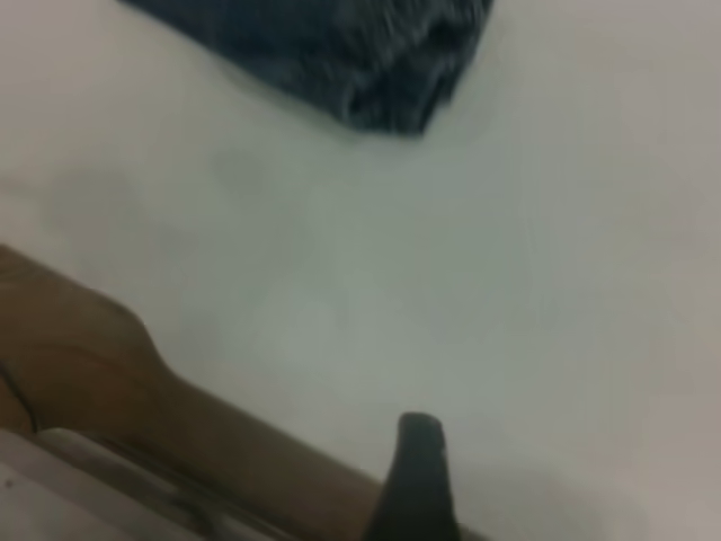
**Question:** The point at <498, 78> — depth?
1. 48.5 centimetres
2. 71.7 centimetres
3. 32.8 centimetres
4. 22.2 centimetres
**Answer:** 1. 48.5 centimetres

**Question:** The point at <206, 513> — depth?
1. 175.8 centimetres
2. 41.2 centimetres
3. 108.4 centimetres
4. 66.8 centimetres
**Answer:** 2. 41.2 centimetres

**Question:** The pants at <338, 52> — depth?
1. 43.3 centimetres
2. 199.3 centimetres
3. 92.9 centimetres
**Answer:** 1. 43.3 centimetres

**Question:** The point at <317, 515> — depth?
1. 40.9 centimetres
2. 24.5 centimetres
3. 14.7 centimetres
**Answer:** 1. 40.9 centimetres

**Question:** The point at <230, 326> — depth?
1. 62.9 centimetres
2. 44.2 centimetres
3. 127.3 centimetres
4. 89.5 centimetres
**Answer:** 2. 44.2 centimetres

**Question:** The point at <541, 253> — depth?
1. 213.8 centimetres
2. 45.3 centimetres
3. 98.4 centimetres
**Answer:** 2. 45.3 centimetres

